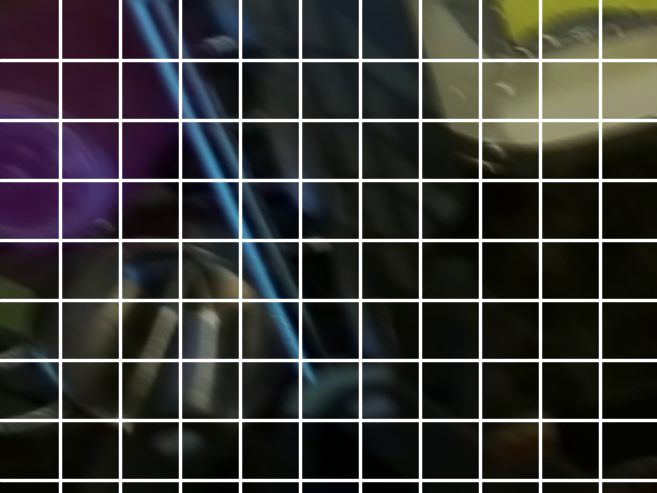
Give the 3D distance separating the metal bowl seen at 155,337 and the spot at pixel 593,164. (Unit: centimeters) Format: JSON {"estimate_cm": 20.2}
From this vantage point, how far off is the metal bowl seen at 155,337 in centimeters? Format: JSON {"estimate_cm": 44.1}
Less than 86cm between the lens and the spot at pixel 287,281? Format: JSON {"estimate": true}
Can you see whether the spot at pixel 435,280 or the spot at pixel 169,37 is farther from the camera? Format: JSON {"estimate": "spot at pixel 435,280"}
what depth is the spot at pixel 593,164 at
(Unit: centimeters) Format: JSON {"estimate_cm": 47.9}
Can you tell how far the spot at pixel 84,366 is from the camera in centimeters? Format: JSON {"estimate_cm": 42.8}
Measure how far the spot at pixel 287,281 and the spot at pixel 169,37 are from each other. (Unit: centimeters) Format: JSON {"estimate_cm": 9.4}
